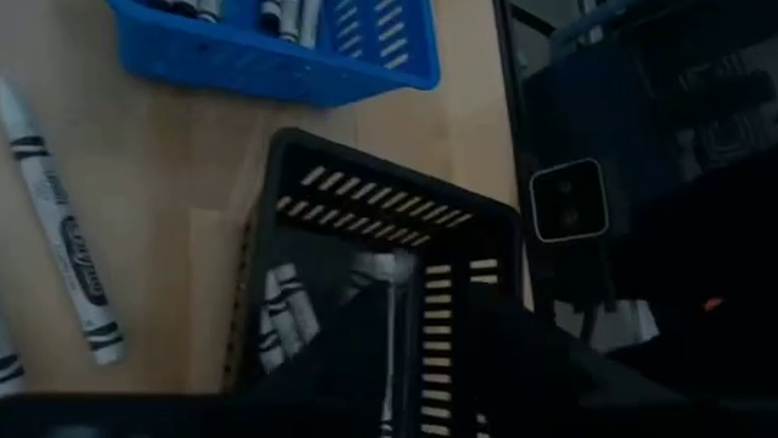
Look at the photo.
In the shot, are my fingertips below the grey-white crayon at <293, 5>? yes
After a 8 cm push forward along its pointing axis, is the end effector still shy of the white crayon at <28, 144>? no
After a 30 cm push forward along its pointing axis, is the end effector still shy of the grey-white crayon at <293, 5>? no
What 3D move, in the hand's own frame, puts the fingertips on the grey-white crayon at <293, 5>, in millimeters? 52 mm left, then 76 mm up, then 126 mm forward
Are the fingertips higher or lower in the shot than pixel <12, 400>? higher
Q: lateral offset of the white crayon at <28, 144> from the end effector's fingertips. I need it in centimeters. 11.9 cm left
